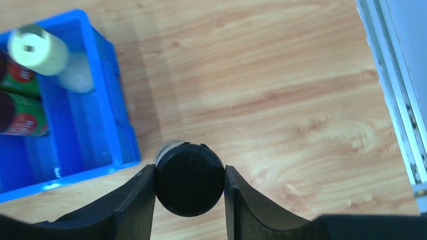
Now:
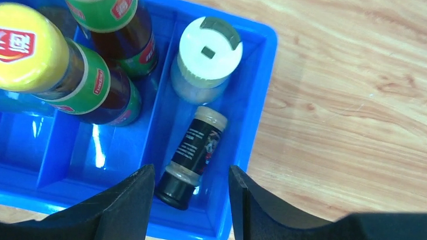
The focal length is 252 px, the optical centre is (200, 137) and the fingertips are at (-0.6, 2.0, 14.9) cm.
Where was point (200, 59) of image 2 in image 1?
[26, 55]
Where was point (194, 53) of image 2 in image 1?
[21, 53]
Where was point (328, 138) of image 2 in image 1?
[202, 57]
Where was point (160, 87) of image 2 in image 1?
[43, 91]
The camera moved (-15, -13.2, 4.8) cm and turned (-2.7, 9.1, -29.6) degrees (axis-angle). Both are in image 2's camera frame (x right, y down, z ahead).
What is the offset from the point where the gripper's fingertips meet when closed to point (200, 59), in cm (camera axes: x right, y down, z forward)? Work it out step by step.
Match in image 1: (26, 55)
Lens distortion: small
Corrected for the turn = (26, 55) rotated by (2.7, -9.1, 29.6) degrees = (35, -66)
Parallax in x = 35 - 200 = -165 px
Pixels from centre = 35 - 200 = -165 px
Depth = (focal length * move right - pixels from centre * move ahead) / parallax = (252 * (-15) - (-165) * 4.8) / (-165) = (-3780 - (-792)) / (-165) = -2988 / (-165) = 18.1 cm
Right of the camera = (x - centre x) * depth / focal length = (200 - 200) * 18.1 / 252 = 0.0 cm
Down from the camera = (y - centre y) * depth / focal length = (59 - 137) * 18.1 / 252 = -5.6 cm
From the fingertips = (right, down, depth) - fingertips = (0.0, -5.6, 18.1) - (-0.6, 2.0, 14.9) = (0.6, -7.6, 3.2) cm
Between the fingers? no
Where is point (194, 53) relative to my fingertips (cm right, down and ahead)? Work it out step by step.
Match in image 1: (21, 53)
Lens distortion: small
Corrected for the turn = (21, 53) rotated by (2.7, -9.1, 29.6) degrees = (31, -72)
Parallax in x = 31 - 194 = -163 px
Pixels from centre = 31 - 200 = -169 px
Depth = (focal length * move right - pixels from centre * move ahead) / parallax = (252 * (-15) - (-169) * 4.8) / (-163) = (-3780 - (-811.2)) / (-163) = -2968.8 / (-163) = 18.2 cm
Right of the camera = (x - centre x) * depth / focal length = (194 - 200) * 18.2 / 252 = -0.4 cm
Down from the camera = (y - centre y) * depth / focal length = (53 - 137) * 18.2 / 252 = -6.1 cm
From the fingertips = (right, down, depth) - fingertips = (-0.4, -6.1, 18.2) - (-0.6, 2.0, 14.9) = (0.2, -8.1, 3.3) cm
Between the fingers? no
